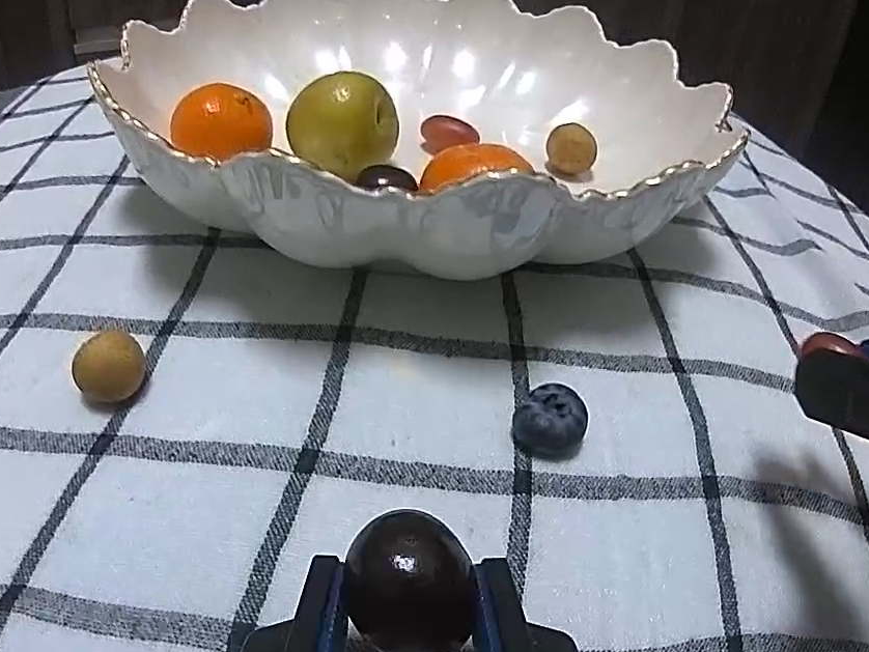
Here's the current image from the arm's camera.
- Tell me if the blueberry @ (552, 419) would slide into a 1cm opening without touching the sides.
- no
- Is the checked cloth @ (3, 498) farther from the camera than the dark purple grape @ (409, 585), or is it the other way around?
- the checked cloth
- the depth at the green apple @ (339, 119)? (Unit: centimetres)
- 23.5cm
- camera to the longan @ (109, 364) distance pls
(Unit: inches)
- 6.8in
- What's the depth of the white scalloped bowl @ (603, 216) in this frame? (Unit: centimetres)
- 18.3cm
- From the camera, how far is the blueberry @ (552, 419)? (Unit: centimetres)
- 17.6cm
